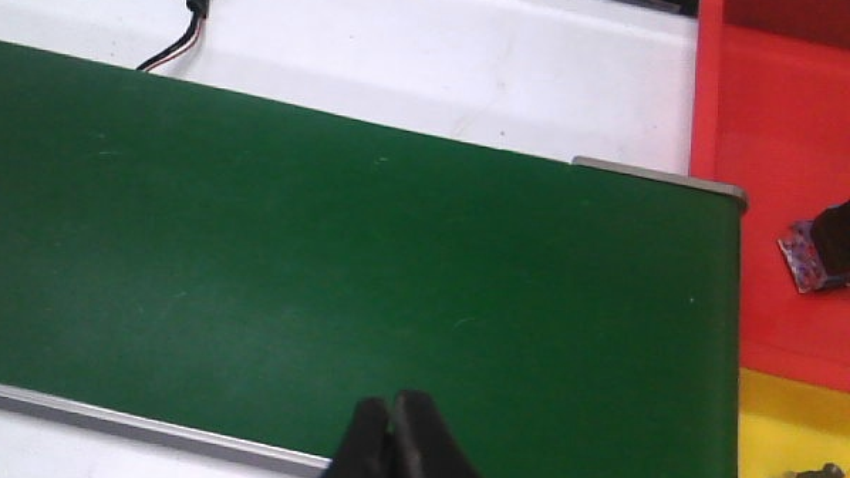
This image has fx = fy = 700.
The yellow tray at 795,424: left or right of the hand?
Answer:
Right, no doubt.
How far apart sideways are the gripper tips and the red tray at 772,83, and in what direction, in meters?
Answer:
Around 0.223 meters right.
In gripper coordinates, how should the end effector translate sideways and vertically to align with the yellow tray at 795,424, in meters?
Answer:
Go 0.188 meters right and 0.121 meters down.
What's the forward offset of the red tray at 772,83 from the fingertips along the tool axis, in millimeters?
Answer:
Still 336 millimeters.
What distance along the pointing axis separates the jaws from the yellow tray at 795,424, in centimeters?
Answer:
About 19.1 centimeters along the axis.
